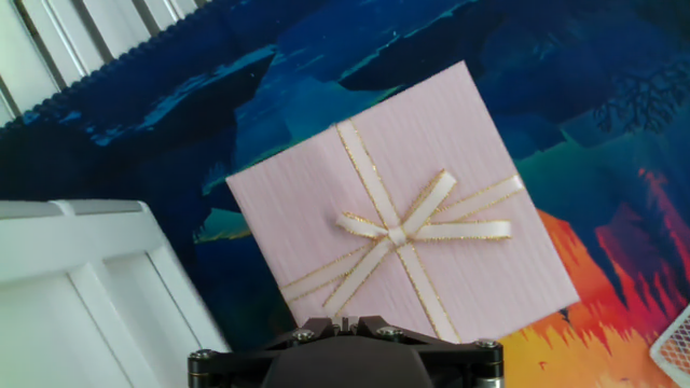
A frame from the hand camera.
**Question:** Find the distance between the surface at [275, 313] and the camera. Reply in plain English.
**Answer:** It's 35.1 cm away.

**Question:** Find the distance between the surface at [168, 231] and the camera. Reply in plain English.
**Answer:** It's 35.3 cm away.

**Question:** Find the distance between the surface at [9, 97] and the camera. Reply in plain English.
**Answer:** It's 35.5 cm away.

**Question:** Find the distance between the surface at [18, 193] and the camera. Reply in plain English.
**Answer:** It's 35.4 cm away.

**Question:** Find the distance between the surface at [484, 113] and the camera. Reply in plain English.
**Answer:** It's 27.2 cm away.

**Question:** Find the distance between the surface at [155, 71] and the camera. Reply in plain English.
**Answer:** It's 35.2 cm away.

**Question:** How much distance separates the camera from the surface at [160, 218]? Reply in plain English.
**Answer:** That's 35.3 cm.

